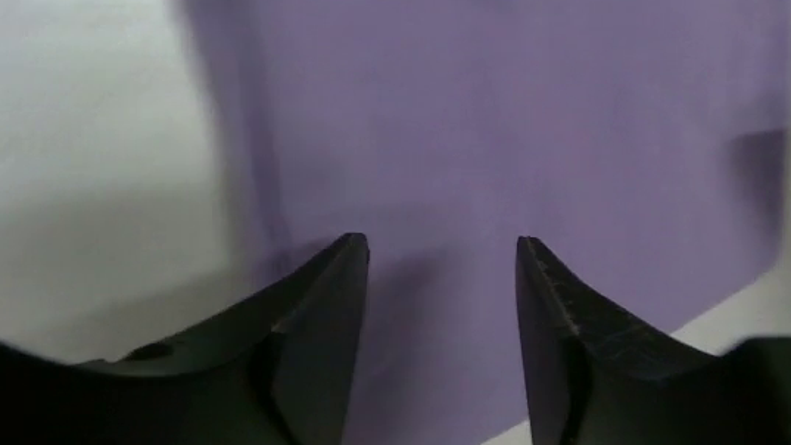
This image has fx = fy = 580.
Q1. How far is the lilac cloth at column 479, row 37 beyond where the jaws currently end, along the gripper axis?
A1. 89 millimeters

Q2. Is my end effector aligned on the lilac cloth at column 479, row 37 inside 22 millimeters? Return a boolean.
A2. True

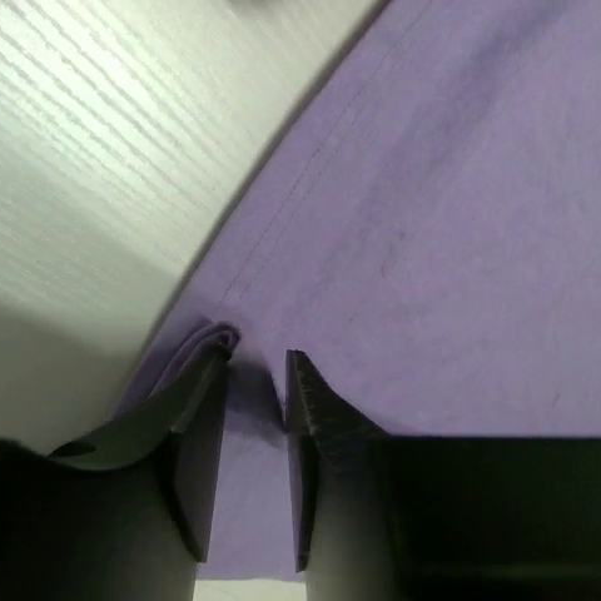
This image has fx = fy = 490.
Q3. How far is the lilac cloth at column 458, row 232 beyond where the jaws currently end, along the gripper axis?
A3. 85 millimeters

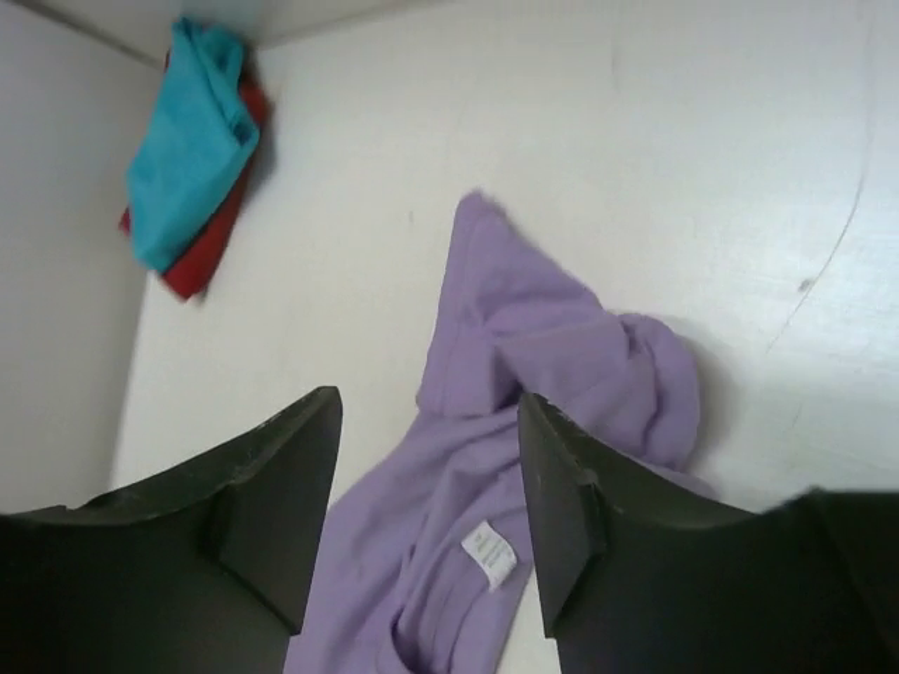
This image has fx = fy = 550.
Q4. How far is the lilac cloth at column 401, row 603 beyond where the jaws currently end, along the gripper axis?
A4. 23 millimeters

